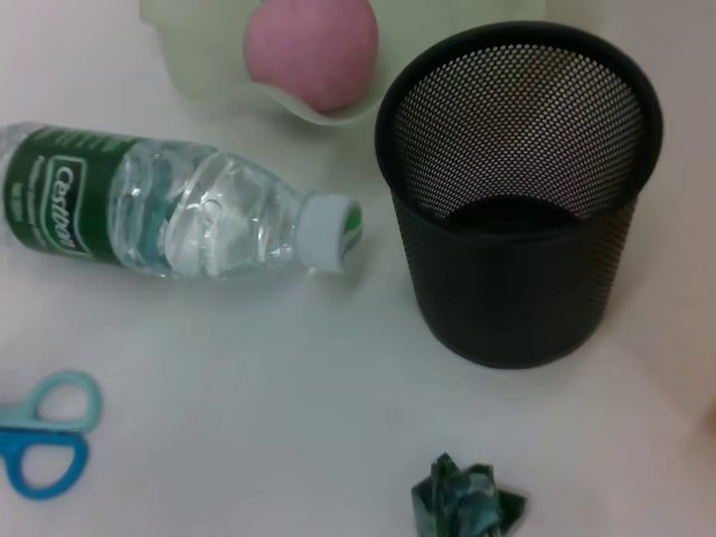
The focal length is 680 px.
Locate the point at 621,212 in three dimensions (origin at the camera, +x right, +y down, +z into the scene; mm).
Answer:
(71, -16, 189)

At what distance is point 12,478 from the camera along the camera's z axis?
28.3 cm

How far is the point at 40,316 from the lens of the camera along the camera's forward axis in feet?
1.063

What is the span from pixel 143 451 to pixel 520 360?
0.157 m

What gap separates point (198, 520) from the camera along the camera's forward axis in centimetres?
26.2

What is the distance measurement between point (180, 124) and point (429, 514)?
249 millimetres

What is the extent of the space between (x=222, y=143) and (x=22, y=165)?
0.325 ft

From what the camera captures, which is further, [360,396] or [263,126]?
[263,126]

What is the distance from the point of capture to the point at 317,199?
27.4 cm

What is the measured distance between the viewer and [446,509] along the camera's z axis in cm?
22.0

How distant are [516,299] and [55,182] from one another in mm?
196

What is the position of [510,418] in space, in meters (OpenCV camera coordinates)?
(0.055, 0.057, 0.259)

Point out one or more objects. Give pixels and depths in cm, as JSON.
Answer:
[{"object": "bottle", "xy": [168, 219], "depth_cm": 27.4}, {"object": "pen holder", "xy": [517, 190], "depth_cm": 29.2}]

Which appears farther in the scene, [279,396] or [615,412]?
[279,396]

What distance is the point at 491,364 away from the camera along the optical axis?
0.877ft

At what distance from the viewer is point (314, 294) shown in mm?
302

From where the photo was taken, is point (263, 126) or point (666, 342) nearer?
point (666, 342)

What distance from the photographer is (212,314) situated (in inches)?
12.08
